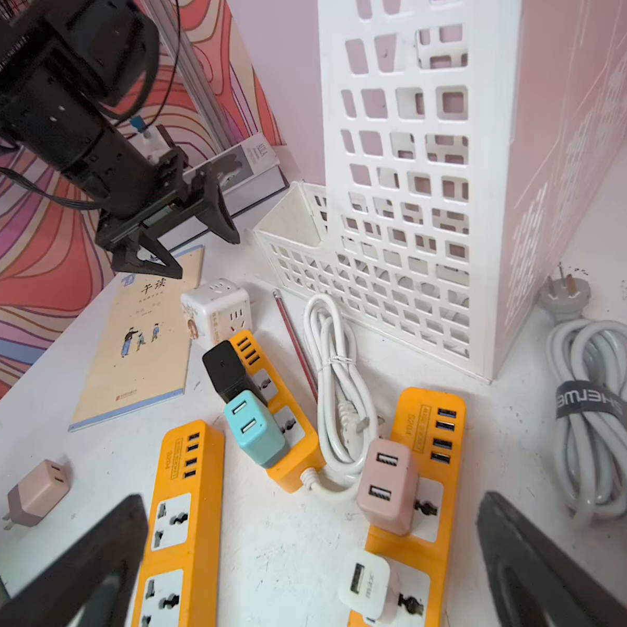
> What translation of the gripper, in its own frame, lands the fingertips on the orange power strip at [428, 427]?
Move 3.3 in right, 3.9 in down and 5.3 in forward.
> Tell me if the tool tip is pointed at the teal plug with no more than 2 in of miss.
No
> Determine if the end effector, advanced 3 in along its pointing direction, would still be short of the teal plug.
Yes
